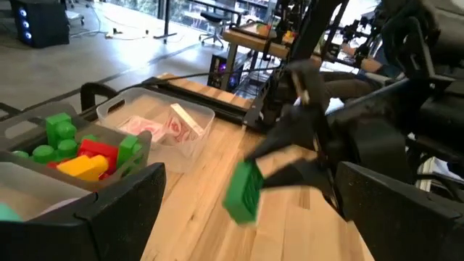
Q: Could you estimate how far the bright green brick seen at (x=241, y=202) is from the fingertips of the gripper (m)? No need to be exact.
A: 0.11 metres
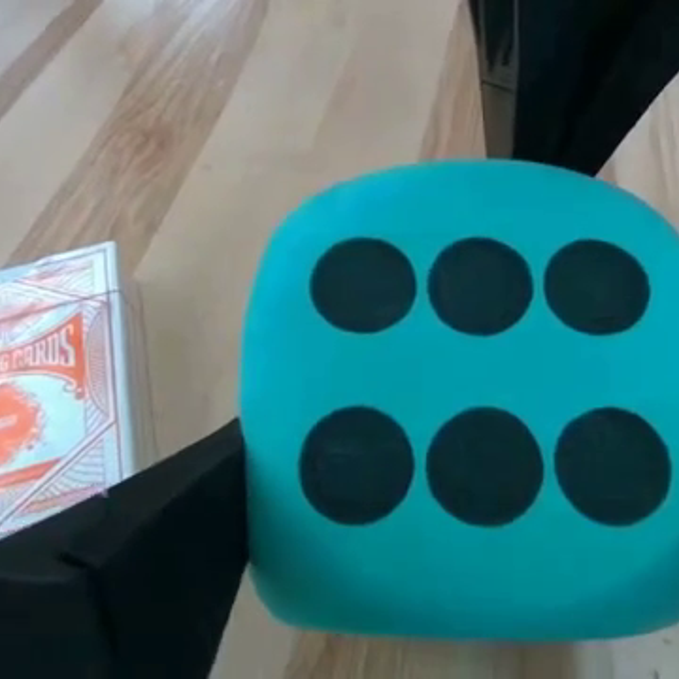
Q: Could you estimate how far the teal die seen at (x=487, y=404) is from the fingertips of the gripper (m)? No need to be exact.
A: 0.02 metres
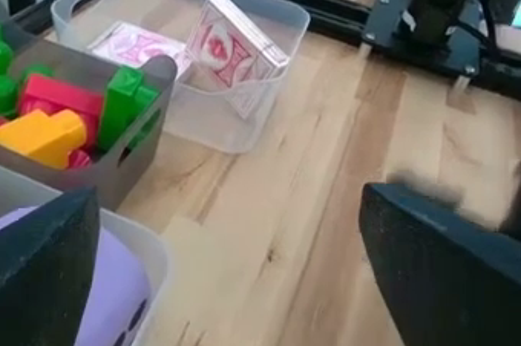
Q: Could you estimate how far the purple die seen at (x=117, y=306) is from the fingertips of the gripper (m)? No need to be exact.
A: 0.13 metres
